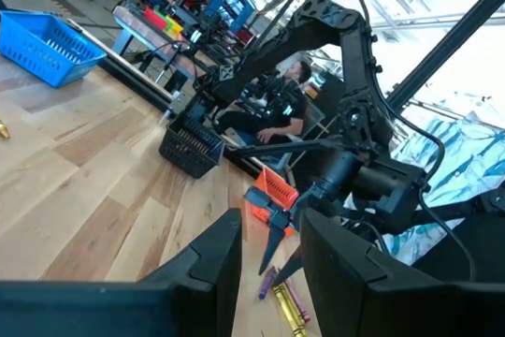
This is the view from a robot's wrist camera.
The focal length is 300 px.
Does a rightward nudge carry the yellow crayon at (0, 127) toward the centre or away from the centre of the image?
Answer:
Toward the centre.
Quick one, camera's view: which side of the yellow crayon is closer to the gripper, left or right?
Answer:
Right.
